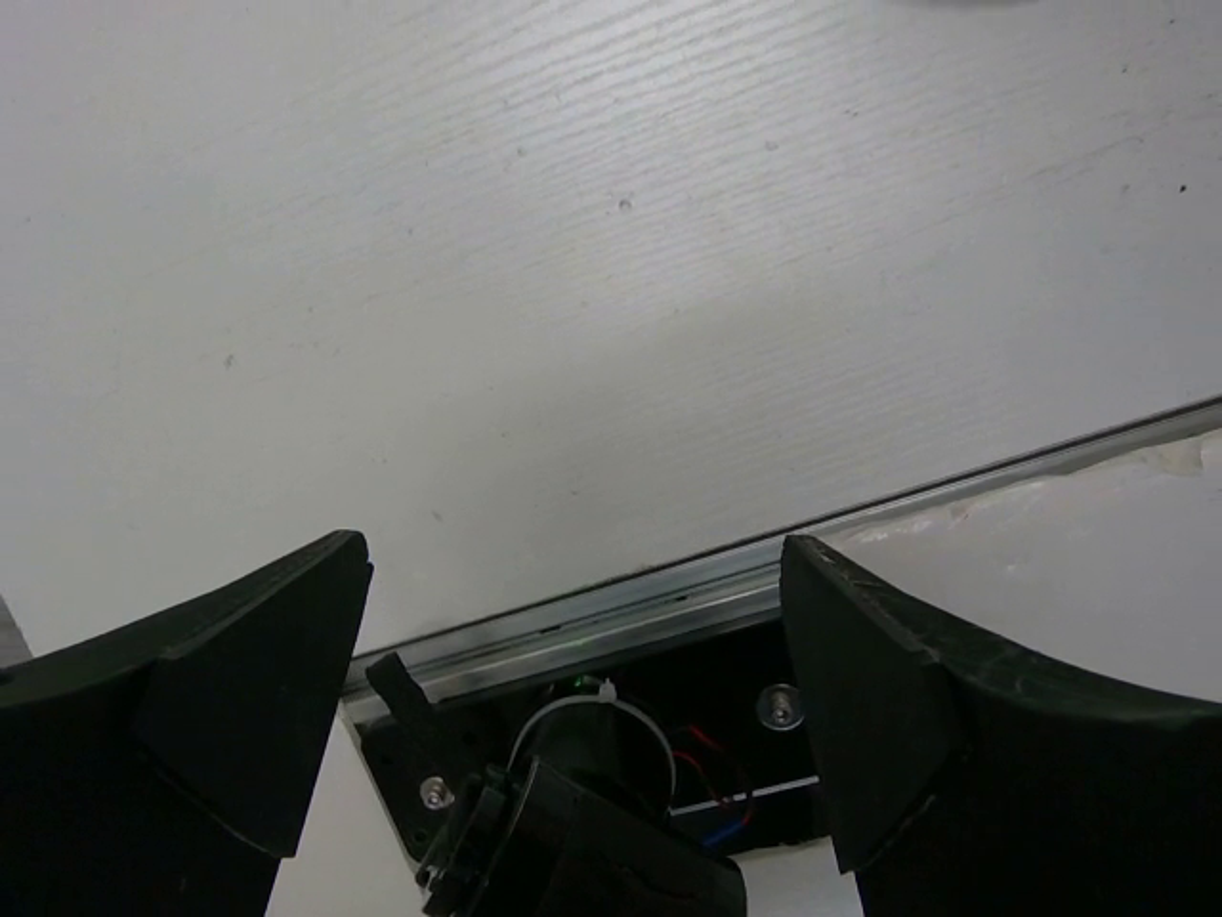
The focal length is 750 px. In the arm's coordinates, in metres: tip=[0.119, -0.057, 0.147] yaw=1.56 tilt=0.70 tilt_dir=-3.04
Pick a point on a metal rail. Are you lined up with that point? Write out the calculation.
Metal rail: at (764, 574)
Going straight down, the gripper lands at: (619, 440)
Error right in the picture ~ 0.057 m
Error up in the picture ~ -0.051 m
Picture right, in the arm's axes = (cos(yaw), sin(yaw)) = (cos(1.56), sin(1.56)) = (0.011, 1.000)
Picture up, in the arm's axes = (-sin(yaw), cos(yaw)) = (-1.000, 0.011)
Move = error right * picture right + error up * picture up = 0.057 * (0.011, 1.000) + (-0.051) * (-1.000, 0.011) = (0.052, 0.056) m
Goal = tip + move = (0.119, -0.057) + (0.052, 0.056) = (0.171, -0.001) m
Distance to move = sqrt(0.052**2 + 0.056**2) = 0.076 m
Lined up (within 0.02 m)? 0.076 >= 0.02, so no
